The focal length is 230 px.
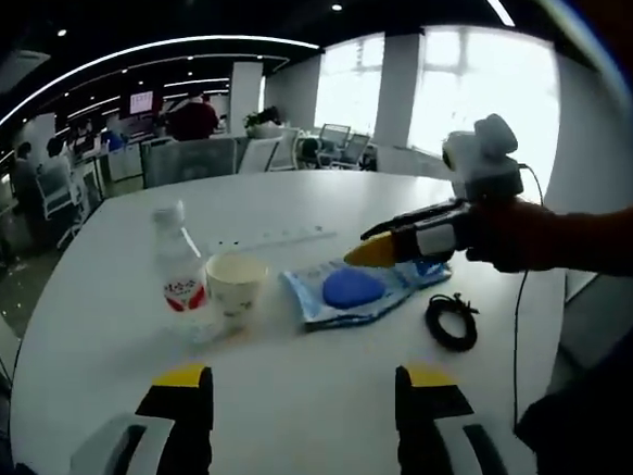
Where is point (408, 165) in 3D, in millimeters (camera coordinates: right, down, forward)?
(771, -617, 1768)

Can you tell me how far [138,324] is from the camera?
25.4 centimetres

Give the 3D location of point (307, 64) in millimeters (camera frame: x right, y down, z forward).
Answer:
(-166, -3679, 3865)

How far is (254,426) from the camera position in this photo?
16.9 cm

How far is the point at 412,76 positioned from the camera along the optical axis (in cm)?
222.9

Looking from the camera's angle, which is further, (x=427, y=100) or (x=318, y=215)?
(x=427, y=100)

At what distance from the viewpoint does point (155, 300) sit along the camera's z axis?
301 millimetres

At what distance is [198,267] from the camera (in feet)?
0.689

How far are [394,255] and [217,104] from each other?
568.4 cm

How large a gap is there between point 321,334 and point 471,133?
285 millimetres

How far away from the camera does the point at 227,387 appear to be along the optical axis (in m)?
0.205

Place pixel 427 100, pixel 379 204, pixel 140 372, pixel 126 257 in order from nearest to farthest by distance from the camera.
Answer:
pixel 140 372, pixel 126 257, pixel 379 204, pixel 427 100

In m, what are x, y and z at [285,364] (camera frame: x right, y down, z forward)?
(-0.038, 0.149, 0.241)

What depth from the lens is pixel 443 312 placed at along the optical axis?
0.326 meters

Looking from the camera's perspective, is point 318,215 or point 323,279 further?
point 318,215

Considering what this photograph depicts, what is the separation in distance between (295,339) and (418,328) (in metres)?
0.180

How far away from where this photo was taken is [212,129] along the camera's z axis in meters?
2.442

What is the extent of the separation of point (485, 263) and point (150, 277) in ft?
2.480

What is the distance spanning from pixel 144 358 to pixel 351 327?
29.3cm

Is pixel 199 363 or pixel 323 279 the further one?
pixel 323 279

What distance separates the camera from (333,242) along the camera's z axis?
1.579ft

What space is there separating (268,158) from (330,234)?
1.002 meters

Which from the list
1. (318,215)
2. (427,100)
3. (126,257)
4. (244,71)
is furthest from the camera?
(244,71)
